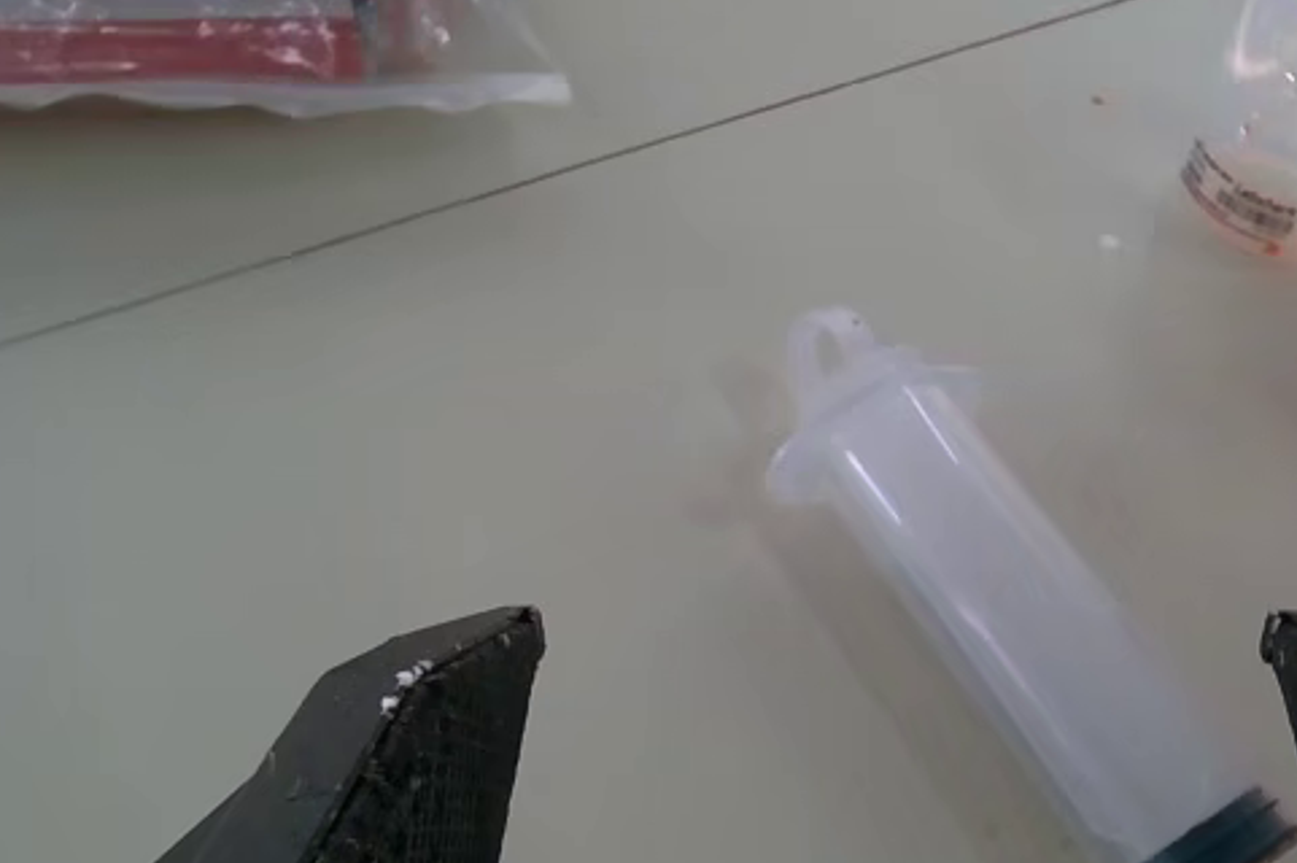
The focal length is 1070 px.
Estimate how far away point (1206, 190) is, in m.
0.32
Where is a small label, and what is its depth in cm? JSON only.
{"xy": [1236, 206], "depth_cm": 31.6}
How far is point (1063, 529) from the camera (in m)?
0.25
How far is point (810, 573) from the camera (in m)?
0.24
